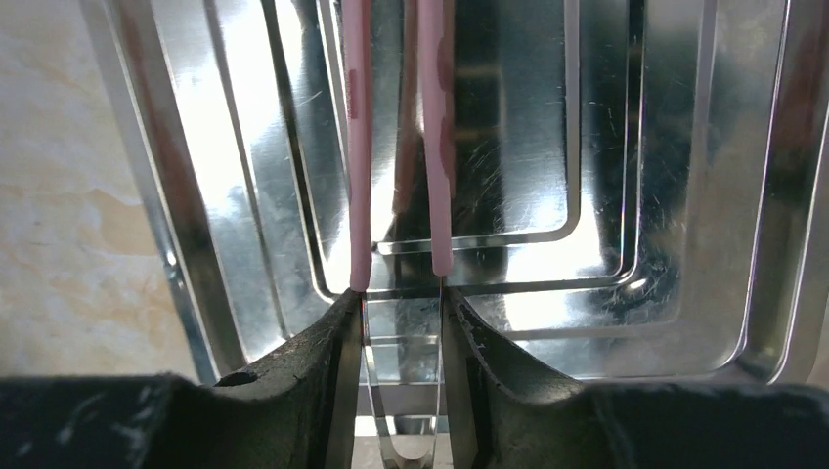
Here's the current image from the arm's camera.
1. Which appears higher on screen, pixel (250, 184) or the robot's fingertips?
Pixel (250, 184).
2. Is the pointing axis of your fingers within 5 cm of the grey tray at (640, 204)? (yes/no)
No.
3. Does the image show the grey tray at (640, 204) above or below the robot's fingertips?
Above.
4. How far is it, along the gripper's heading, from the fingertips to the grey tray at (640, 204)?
3.2 cm.
